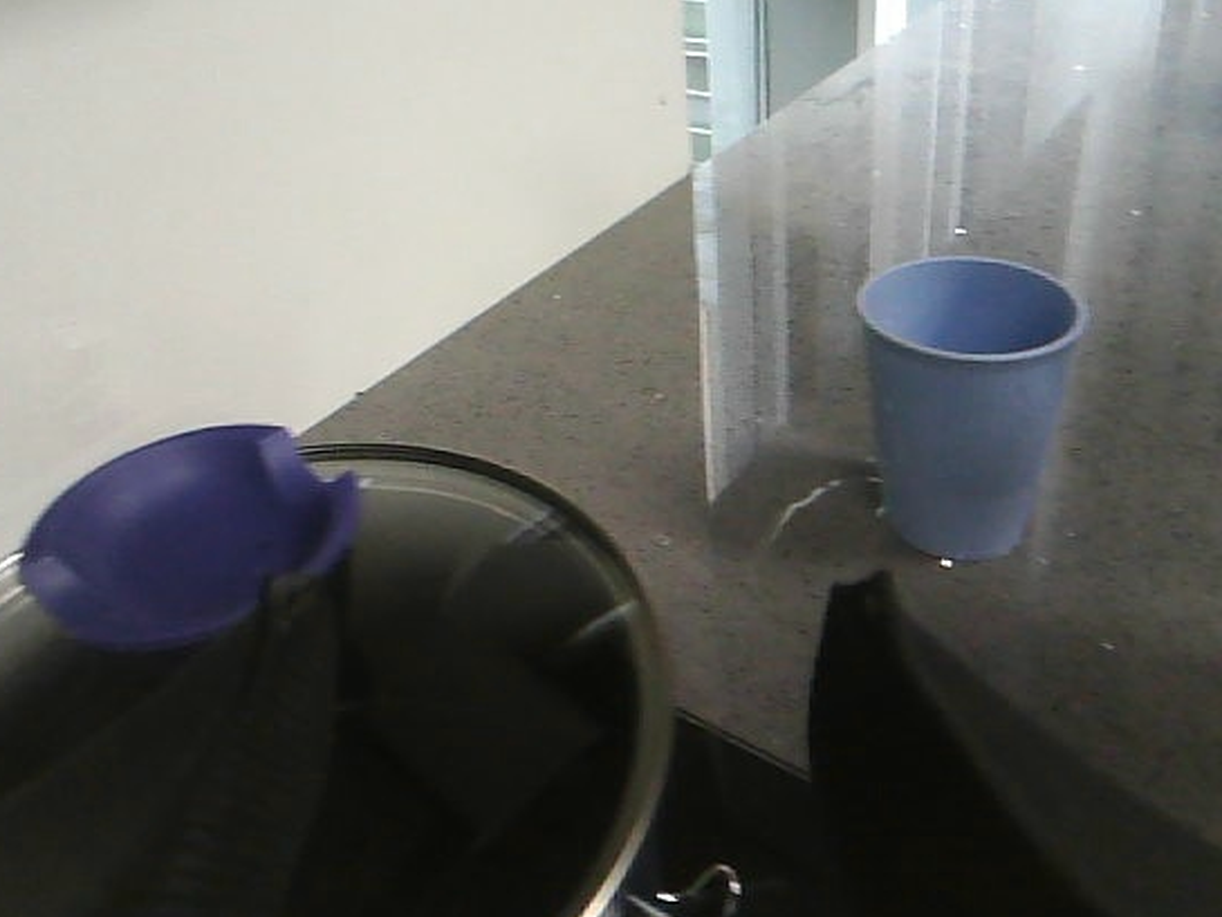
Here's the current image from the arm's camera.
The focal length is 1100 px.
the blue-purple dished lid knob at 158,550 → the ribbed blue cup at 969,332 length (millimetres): 345
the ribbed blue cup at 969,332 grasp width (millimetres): 70
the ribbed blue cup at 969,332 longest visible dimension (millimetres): 120
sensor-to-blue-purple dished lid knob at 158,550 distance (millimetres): 225
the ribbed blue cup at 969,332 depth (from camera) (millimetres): 461
